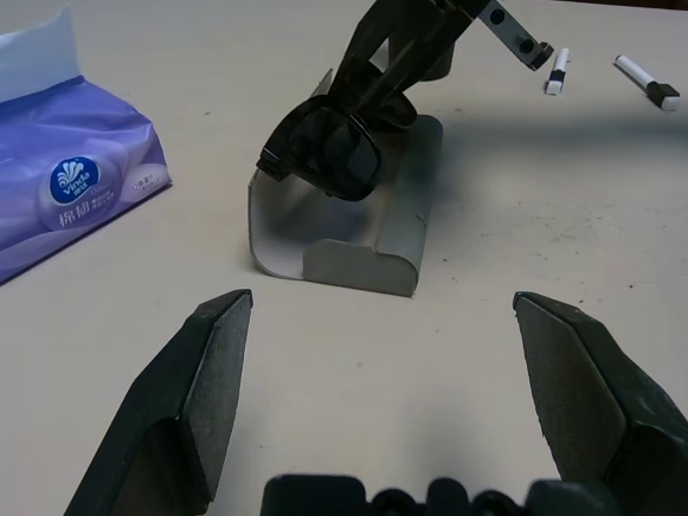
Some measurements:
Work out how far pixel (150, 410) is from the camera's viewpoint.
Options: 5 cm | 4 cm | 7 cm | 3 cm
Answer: 7 cm
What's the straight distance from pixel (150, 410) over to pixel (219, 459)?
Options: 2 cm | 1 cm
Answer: 2 cm
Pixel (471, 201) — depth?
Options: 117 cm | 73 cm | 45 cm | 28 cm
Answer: 28 cm
